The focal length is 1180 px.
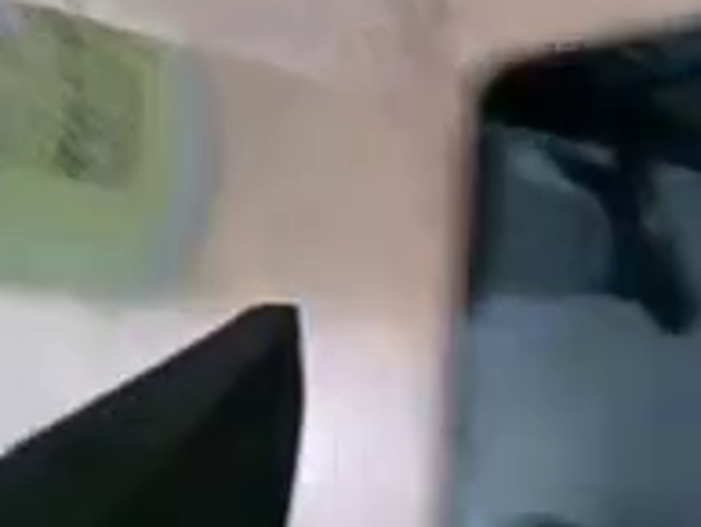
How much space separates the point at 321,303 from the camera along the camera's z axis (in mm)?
247

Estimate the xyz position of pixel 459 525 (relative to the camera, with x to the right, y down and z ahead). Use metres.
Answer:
(0.020, 0.045, 0.210)

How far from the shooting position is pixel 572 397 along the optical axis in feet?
0.629

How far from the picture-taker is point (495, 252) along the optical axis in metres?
0.208

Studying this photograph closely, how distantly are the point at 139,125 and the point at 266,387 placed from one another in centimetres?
18.7

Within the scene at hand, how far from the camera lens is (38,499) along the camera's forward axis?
0.071 meters

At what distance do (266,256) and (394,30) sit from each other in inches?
2.30

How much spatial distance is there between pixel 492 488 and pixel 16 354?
0.188m

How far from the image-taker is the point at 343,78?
0.250 m

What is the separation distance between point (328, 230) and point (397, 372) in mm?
37

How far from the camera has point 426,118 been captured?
0.748ft

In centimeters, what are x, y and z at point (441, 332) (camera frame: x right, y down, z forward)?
(1.7, 1.2, 21.8)

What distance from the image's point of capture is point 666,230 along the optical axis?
0.590 feet

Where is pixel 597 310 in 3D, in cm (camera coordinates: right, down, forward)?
(4.0, 0.8, 18.9)

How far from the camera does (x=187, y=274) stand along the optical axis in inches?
11.30

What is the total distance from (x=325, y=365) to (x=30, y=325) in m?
0.133

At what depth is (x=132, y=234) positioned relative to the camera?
276 mm
